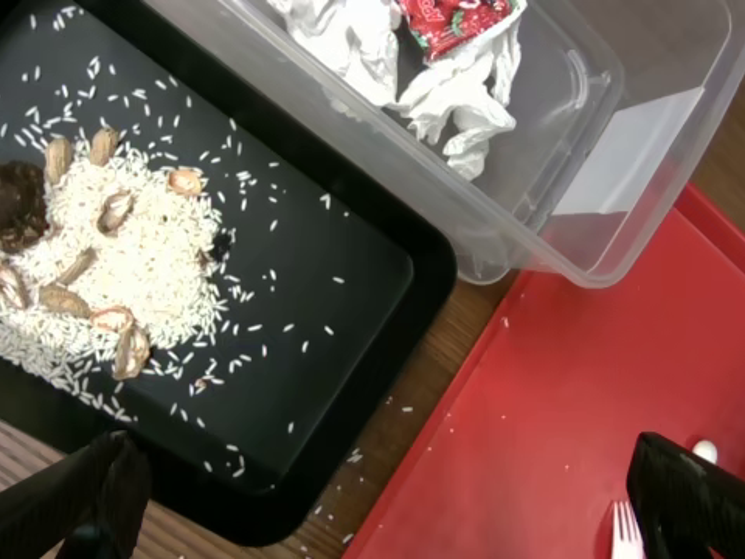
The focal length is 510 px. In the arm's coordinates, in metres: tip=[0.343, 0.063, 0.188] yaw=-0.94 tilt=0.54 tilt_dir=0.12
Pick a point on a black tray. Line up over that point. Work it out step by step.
Black tray: pixel (362, 241)
Going straight down, the gripper lands at: (288, 343)
Error right in the picture ≈ 0.042 m
Error up in the picture ≈ 0.059 m
Picture right, in the arm's axes = (cos(yaw), sin(yaw)) = (cos(-0.94), sin(-0.94)) = (0.590, -0.808)
Picture up, in the arm's axes = (-sin(yaw), cos(yaw)) = (0.808, 0.590)
Move = error right * picture right + error up * picture up = 0.042 * (0.590, -0.808) + 0.059 * (0.808, 0.590) = (0.072, 0.001) m
Goal = tip + move = (0.343, 0.063) + (0.072, 0.001) = (0.415, 0.064) m
Length of the move = sqrt(0.072^2 + 0.001^2) = 0.072 m
Lined up before moving (within 0.02 m)? 0.072 >= 0.02, so no
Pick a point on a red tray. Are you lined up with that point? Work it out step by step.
Red tray: pixel (693, 354)
Going straight down, the gripper lands at: (288, 343)
Error right in the picture ≈ 0.292 m
Error up in the picture ≈ -0.017 m
Picture right, in the arm's axes = (cos(yaw), sin(yaw)) = (cos(-0.94), sin(-0.94)) = (0.590, -0.808)
Picture up, in the arm's axes = (-sin(yaw), cos(yaw)) = (0.808, 0.590)
Move = error right * picture right + error up * picture up = 0.292 * (0.590, -0.808) + (-0.017) * (0.808, 0.590) = (0.159, -0.246) m
Goal = tip + move = (0.343, 0.063) + (0.159, -0.246) = (0.502, -0.183) m
Length of the move = sqrt(0.159^2 + (-0.246)^2) = 0.293 m
Lined up (within 0.02 m)? 0.293 >= 0.02, so no
